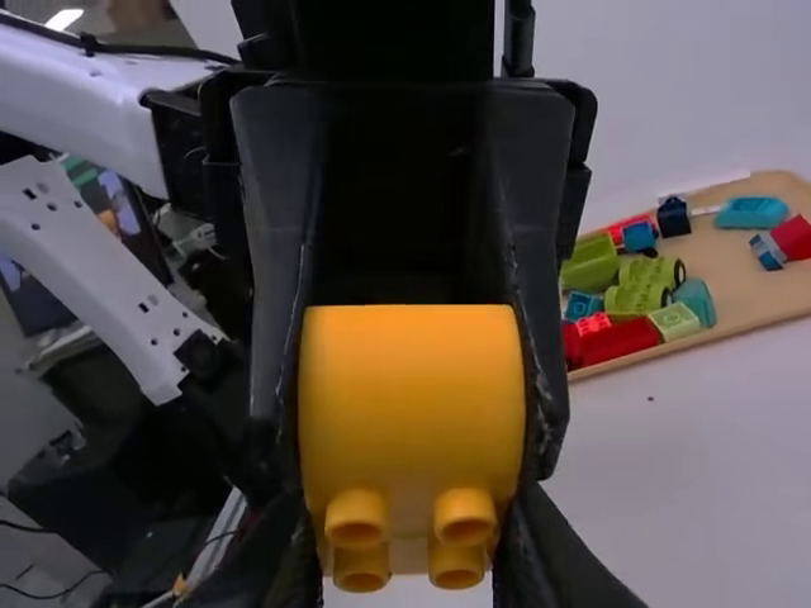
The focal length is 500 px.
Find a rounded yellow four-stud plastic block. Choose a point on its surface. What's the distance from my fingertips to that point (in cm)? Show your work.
Where the fingertips would meet: at (410, 492), depth ≈ 9.5 cm
Rounded yellow four-stud plastic block: at (412, 414), depth ≈ 6.9 cm
Forward = object depth − fingertip depth = 6.9 − 9.5 = -2.6 cm
Right of the fingertips ≈ 0.0 cm
Down from the fingertips ≈ -2.0 cm
Total distance = √(forward² + right² + down²) = √((-2.6)² + 0.0² + (-2.0)²) = 3.3 cm
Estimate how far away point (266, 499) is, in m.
0.446
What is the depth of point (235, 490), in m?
0.492
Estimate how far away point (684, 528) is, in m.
0.321
